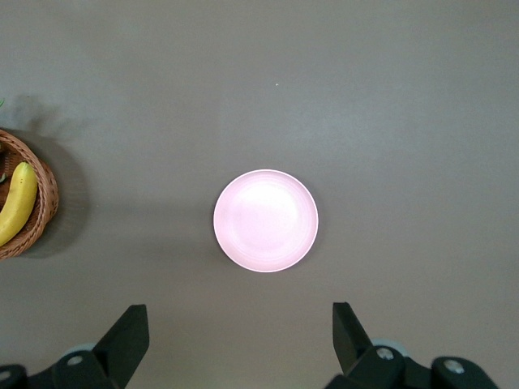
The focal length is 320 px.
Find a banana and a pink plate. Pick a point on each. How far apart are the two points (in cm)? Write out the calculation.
Banana: at (16, 203), depth ≈ 56.9 cm
Pink plate: at (266, 220), depth ≈ 60.4 cm
Gap across the image ≈ 45.9 cm
Depth gap = 60.4 − 56.9 = 3.5 cm
Total distance = √(gap across the image² + depth gap²) = √(45.9² + 3.5²) = 46.0 cm
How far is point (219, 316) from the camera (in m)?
0.636
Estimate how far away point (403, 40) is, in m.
0.565
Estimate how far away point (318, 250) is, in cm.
61.3
